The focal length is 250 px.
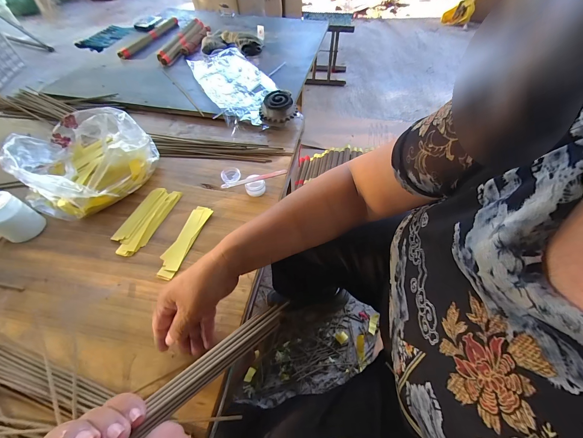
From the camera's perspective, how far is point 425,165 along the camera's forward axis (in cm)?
22.3

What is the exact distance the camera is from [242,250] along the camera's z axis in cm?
27.6

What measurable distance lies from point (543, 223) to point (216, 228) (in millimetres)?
390

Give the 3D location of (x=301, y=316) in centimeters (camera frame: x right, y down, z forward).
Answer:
(3.2, 29.7, 74.6)

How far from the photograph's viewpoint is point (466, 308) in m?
0.18

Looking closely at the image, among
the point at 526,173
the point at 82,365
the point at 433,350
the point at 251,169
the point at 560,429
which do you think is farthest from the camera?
the point at 251,169

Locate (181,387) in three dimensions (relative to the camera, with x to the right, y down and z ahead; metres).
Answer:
(-0.087, 0.133, 0.193)

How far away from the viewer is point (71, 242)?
0.41 meters

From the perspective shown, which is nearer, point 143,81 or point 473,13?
point 143,81

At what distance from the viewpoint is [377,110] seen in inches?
53.31

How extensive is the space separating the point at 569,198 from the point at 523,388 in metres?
0.10

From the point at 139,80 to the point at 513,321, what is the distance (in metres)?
0.91

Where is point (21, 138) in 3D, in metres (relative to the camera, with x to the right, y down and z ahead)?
(-0.479, -0.143, 0.435)

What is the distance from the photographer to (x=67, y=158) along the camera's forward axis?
0.47m

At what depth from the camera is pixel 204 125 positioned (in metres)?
0.59

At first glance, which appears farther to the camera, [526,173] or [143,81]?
[143,81]

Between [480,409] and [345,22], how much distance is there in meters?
1.68

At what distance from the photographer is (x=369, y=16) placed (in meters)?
2.13

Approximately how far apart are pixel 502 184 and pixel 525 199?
21 millimetres

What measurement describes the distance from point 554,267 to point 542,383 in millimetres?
61

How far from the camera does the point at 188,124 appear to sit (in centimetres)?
59.3

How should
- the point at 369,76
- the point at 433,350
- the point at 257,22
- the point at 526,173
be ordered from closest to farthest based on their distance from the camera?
the point at 526,173
the point at 433,350
the point at 257,22
the point at 369,76

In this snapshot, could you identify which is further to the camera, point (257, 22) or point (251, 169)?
point (257, 22)
